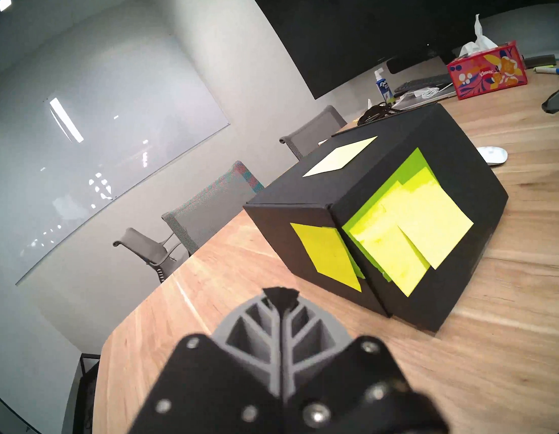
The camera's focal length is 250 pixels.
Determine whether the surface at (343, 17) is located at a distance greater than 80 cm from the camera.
yes

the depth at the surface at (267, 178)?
305 cm

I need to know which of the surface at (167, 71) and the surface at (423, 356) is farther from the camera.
the surface at (167, 71)

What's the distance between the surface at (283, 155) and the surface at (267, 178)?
55 cm

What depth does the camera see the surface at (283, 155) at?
256 cm

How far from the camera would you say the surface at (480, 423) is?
13 cm

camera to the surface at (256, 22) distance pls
168 cm

